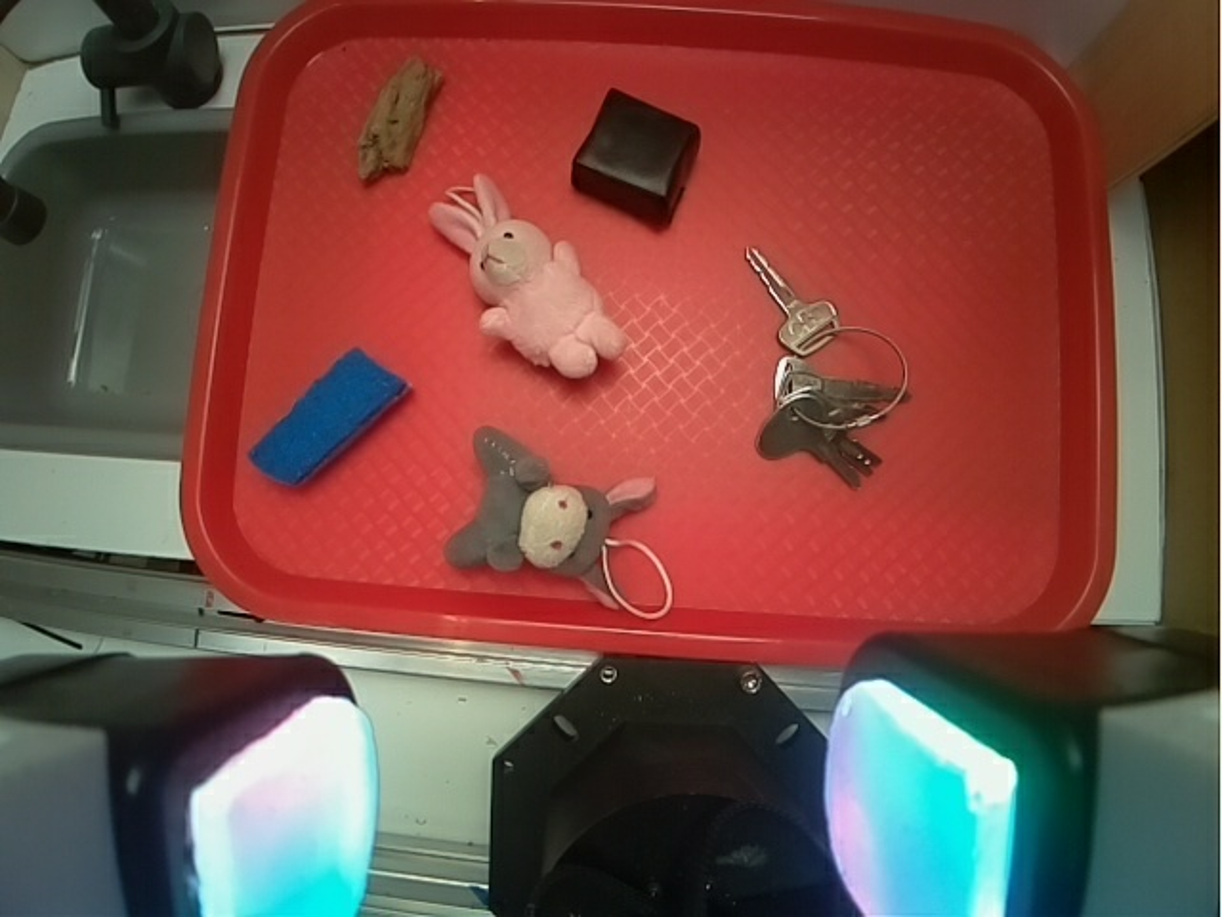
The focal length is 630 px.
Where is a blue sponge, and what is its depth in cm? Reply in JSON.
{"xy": [329, 417], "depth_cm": 27.0}
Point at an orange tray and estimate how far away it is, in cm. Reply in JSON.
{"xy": [1068, 381], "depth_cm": 27.7}
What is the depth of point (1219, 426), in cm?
25.8
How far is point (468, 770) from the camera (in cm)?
28.1
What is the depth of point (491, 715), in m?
0.283
